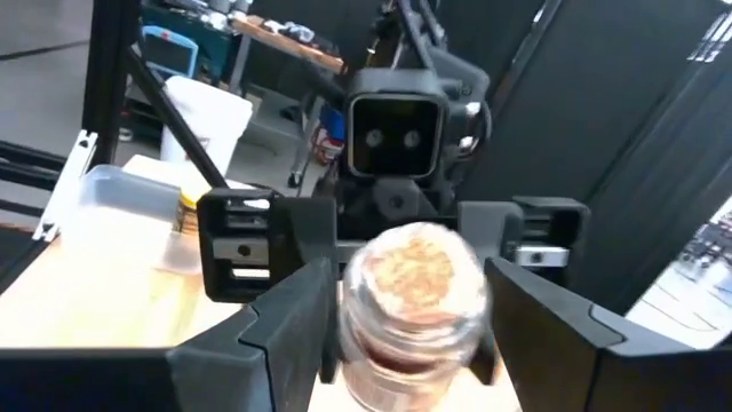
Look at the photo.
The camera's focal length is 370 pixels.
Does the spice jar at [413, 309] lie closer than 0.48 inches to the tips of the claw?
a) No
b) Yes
a
